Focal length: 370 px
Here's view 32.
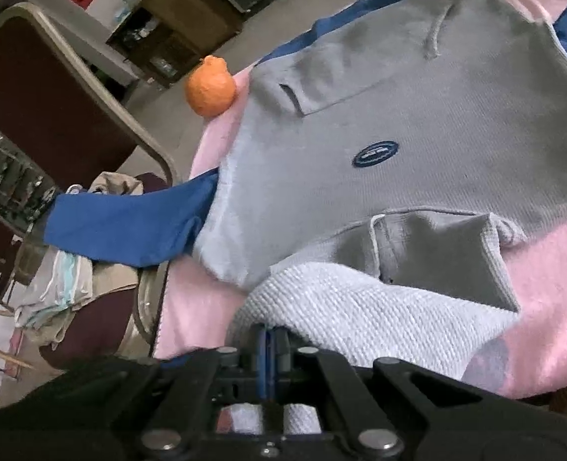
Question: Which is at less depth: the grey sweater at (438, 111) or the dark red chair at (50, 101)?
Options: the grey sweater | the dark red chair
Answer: the grey sweater

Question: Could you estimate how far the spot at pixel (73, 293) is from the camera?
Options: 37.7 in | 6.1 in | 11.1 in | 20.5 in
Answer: 20.5 in

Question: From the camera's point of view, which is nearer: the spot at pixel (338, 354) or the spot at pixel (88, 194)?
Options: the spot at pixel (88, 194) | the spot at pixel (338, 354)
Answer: the spot at pixel (338, 354)

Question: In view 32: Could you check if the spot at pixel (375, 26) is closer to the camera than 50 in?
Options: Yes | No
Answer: Yes

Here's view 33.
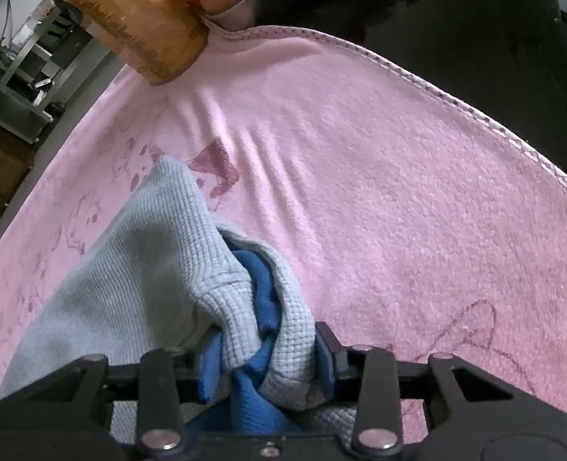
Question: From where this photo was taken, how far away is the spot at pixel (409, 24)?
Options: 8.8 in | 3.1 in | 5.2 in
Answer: 8.8 in

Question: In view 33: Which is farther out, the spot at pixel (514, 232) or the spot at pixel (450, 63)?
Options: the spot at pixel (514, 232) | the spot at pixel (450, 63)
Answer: the spot at pixel (450, 63)

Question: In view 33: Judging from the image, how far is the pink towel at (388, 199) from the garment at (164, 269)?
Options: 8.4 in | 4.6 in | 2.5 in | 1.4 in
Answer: 4.6 in

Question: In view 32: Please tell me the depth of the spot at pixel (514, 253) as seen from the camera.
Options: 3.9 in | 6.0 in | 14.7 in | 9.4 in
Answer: 9.4 in

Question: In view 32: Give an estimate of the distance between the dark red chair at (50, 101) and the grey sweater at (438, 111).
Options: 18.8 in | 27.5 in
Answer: 27.5 in

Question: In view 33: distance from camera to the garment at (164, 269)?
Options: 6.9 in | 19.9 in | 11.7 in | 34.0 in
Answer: 6.9 in

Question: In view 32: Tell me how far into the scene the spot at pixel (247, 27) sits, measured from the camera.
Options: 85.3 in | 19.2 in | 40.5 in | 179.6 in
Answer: 85.3 in

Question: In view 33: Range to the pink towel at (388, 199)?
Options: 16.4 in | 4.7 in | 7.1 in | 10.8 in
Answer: 7.1 in

